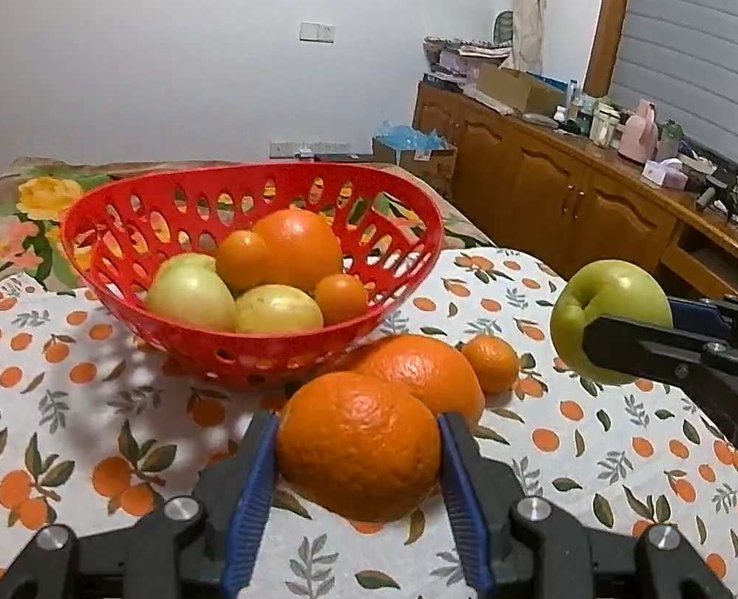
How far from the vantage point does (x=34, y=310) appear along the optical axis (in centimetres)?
30.0

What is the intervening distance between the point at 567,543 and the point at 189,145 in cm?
222.1

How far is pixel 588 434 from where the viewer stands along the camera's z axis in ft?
0.944

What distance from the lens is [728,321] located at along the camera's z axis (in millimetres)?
157

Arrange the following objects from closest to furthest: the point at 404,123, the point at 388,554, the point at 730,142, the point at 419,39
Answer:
the point at 388,554 < the point at 730,142 < the point at 419,39 < the point at 404,123

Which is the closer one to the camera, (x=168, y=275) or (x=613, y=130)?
(x=168, y=275)

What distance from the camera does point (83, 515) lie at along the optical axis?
0.182 metres

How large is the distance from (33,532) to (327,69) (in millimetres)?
2210

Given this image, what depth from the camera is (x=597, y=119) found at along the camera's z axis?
1.553 meters

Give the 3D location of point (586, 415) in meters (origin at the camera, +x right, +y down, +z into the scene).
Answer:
(0.164, 0.087, 0.304)

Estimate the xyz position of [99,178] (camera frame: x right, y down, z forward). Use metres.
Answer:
(-0.768, -0.349, 1.087)

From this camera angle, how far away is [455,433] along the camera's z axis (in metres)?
0.107

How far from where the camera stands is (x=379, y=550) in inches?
8.01

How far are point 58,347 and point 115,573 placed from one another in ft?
0.935

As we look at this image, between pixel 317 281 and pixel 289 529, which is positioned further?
pixel 317 281

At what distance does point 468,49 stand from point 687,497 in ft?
6.861

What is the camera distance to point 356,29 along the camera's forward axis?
1.913 meters

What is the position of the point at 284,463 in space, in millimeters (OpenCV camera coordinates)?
(-21, 40, 105)

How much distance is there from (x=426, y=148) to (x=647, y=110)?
0.978 m

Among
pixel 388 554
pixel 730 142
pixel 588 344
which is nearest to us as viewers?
pixel 588 344

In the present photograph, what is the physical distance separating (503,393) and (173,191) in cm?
30.4

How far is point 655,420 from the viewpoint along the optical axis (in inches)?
12.08

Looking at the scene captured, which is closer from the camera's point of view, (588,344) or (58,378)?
(588,344)
